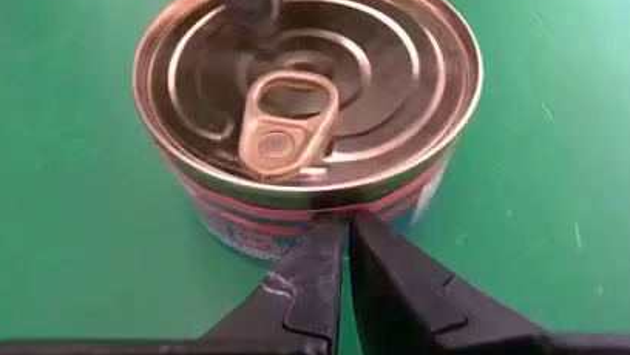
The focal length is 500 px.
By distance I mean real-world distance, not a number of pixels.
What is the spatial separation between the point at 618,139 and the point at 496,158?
0.04 meters

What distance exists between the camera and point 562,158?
16.1 cm

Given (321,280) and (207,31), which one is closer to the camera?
(321,280)

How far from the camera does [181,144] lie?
110 millimetres

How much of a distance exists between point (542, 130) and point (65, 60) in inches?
6.91

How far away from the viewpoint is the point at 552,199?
151 millimetres

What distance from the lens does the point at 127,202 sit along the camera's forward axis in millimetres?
150

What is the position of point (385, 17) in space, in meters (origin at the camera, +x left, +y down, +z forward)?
(-0.019, -0.042, 0.132)

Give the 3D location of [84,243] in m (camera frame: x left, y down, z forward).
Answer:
(0.065, 0.018, 0.142)

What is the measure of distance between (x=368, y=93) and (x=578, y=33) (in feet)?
0.42

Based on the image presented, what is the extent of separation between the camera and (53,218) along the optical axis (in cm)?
14.7

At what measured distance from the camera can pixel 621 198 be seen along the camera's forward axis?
5.97 inches

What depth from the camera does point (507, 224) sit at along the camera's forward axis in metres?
0.15

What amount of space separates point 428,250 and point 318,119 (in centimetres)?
5.2

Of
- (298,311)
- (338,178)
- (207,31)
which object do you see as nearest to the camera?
(298,311)

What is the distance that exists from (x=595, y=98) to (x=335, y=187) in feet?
0.41

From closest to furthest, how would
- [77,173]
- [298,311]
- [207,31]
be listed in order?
[298,311] < [207,31] < [77,173]

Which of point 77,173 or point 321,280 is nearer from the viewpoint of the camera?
point 321,280

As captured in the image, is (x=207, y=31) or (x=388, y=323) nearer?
(x=388, y=323)

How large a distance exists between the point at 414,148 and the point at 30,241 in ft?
0.36

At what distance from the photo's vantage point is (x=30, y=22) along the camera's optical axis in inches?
8.03

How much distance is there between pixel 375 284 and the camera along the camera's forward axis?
0.08 m

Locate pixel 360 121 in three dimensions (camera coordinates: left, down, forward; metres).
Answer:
(-0.010, -0.013, 0.115)
